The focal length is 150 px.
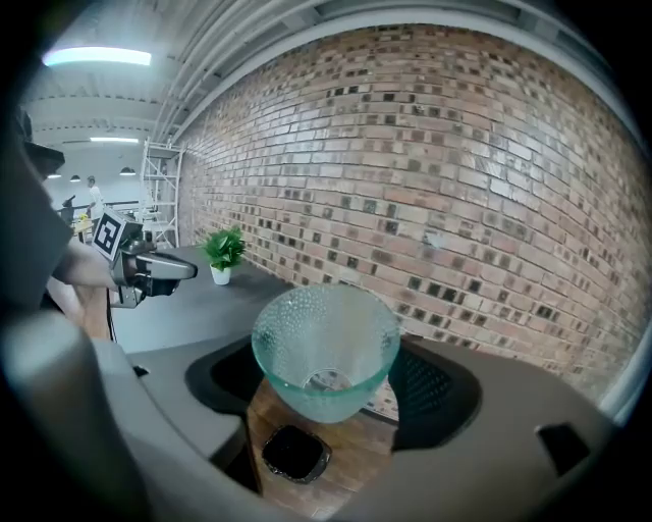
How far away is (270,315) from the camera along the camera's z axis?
0.085 m

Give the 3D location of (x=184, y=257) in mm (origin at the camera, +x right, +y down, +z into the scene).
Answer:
(-974, 2, 836)

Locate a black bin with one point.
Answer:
(296, 453)

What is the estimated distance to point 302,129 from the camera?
63.8cm

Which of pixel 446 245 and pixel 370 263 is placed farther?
pixel 370 263

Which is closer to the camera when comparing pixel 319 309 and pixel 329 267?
pixel 319 309

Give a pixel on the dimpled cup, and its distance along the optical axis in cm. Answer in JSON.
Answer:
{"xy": [327, 347], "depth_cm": 10.5}

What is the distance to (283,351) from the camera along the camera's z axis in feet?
0.307

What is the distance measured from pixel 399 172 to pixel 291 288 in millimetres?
727

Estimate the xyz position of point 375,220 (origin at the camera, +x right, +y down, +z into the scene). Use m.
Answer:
(0.187, -0.140, 0.567)

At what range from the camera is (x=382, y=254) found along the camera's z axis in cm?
57.6

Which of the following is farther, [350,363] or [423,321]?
[423,321]

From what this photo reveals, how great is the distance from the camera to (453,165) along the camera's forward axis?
1.292 feet

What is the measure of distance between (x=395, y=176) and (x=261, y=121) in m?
0.923

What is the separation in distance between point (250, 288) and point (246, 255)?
0.381 m

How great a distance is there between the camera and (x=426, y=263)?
0.503 m

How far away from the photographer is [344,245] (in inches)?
25.44

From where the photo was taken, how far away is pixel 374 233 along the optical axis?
1.896 ft

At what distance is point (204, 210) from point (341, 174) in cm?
148.0
